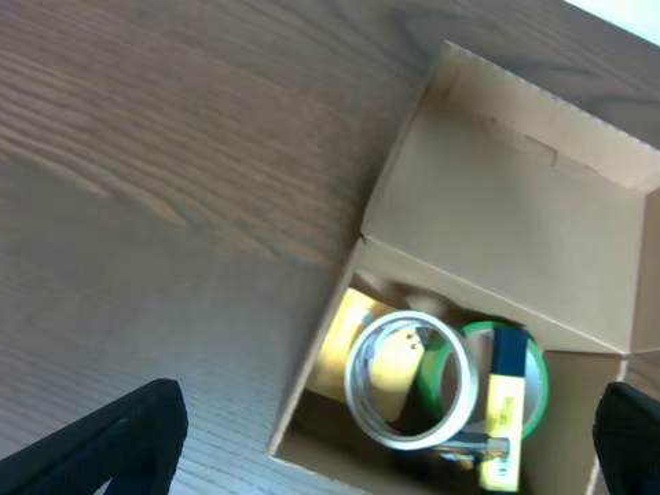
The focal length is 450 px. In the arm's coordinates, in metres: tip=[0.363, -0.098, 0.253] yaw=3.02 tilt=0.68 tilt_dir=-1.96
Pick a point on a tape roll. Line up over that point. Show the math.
Tape roll: at (468, 380)
Where the gripper would land: (313, 354)
Error right in the picture ≈ 0.085 m
Error up in the picture ≈ -0.011 m
Picture right, in the arm's axes = (cos(yaw), sin(yaw)) = (cos(3.02), sin(3.02)) = (-0.993, 0.121)
Picture up, in the arm's axes = (-sin(yaw), cos(yaw)) = (-0.121, -0.993)
Move = error right × picture right + error up × picture up = 0.085 × (-0.993, 0.121) + (-0.011) × (-0.121, -0.993) = (-0.083, 0.021) m
Target = tip + move = (0.363, -0.098) + (-0.083, 0.021) = (0.280, -0.077) m
Distance to move = √((-0.083)² + 0.021²) = 0.086 m
Lined up already (within 0.02 m)? 0.086 ≥ 0.02, so no
